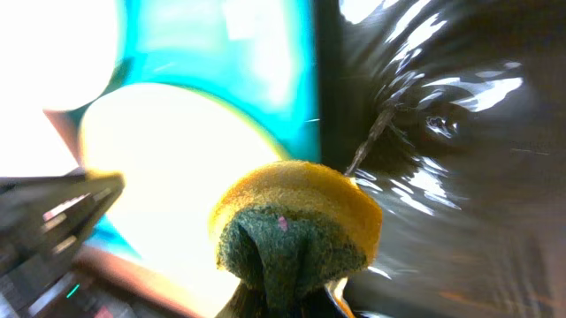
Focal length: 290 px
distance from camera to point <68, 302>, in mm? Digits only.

388

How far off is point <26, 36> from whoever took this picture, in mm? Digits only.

202

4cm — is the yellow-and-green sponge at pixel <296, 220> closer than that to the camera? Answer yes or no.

No.

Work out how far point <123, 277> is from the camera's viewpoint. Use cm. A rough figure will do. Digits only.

37

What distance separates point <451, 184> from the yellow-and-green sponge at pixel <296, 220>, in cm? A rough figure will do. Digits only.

9

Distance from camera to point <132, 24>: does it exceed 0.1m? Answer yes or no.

Yes.

